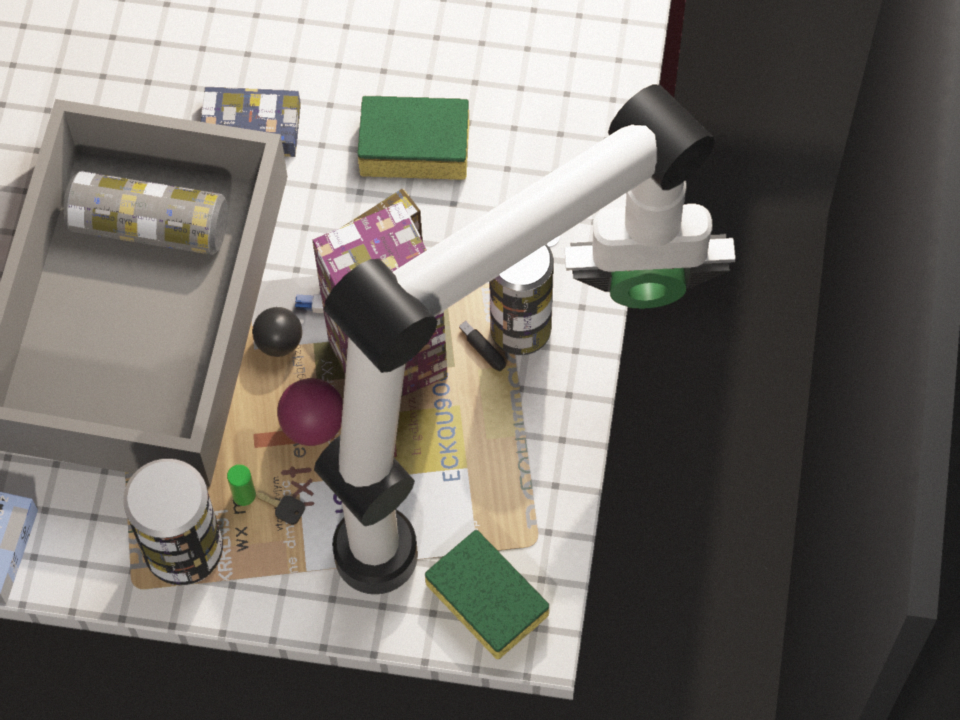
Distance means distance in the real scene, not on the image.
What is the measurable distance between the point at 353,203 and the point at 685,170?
1.553ft

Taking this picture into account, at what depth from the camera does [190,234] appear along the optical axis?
2083mm

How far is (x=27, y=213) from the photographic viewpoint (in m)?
2.060

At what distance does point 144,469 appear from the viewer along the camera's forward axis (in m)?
1.912

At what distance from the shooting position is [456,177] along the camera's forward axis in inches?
84.65

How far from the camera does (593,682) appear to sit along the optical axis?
2.862m

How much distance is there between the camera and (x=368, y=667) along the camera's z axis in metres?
1.990

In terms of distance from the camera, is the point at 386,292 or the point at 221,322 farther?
the point at 221,322

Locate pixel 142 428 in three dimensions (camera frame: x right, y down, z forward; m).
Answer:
(-0.285, 0.058, 2.056)

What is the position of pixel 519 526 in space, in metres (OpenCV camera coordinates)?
(0.033, 0.138, 2.018)

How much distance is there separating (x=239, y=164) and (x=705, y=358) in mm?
1041

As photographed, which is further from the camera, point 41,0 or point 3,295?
point 41,0

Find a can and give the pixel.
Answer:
[173, 521]

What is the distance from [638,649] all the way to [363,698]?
33.0 centimetres

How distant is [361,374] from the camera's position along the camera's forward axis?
5.482 feet

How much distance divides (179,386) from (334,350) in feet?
0.444

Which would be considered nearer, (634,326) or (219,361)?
(219,361)

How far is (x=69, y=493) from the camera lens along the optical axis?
6.682ft
